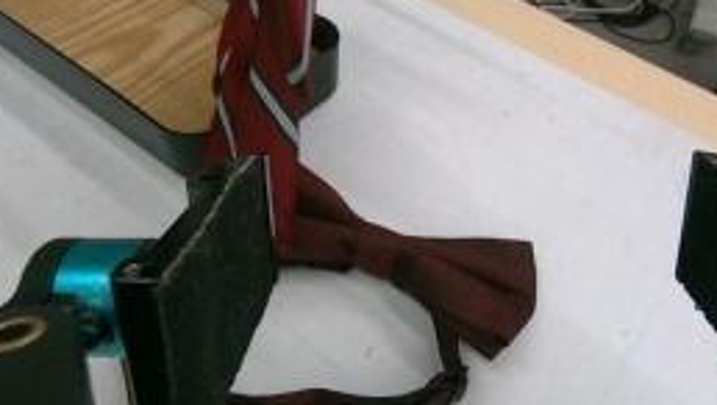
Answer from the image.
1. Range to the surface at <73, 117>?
Approx. 11.4 in.
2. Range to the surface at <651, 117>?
Approx. 11.6 in.
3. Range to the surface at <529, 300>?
Approx. 8.6 in.
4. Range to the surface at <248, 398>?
Approx. 7.7 in.
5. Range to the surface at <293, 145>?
Approx. 7.9 in.
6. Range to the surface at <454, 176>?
Approx. 10.7 in.
